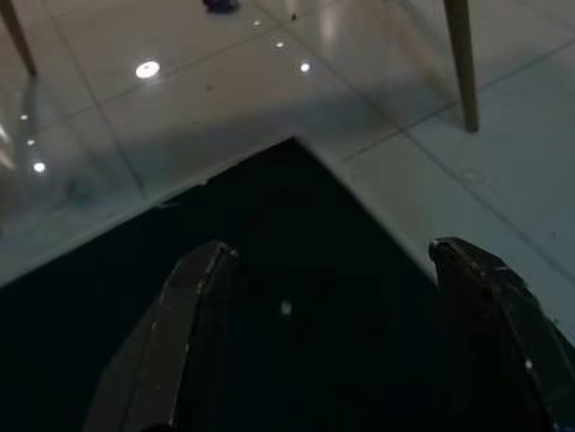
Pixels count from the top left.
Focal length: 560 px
[request] I'd like the distance from the camera to the surface at [542, 385].
[reply] 7.2 cm or so.
[request] Depth check: is the surface at [74, 208] in front of the surface at [410, 242] from the camera's point of view? Answer yes or no.
[reply] no
[request] I need to know which is nearer the camera, the surface at [559, 340] or the surface at [336, 160].
[reply] It looks like the surface at [559, 340] is nearer.
[request] What's the depth of the surface at [509, 193] in this frame?
[reply] 104.5 cm, roughly.
[request] How far off is the surface at [90, 216] from whoever took this picture?
[reply] The depth is 114.6 cm.
[request] How far off is the surface at [509, 193] from the surface at [336, 160]?
[reply] ~34.1 cm
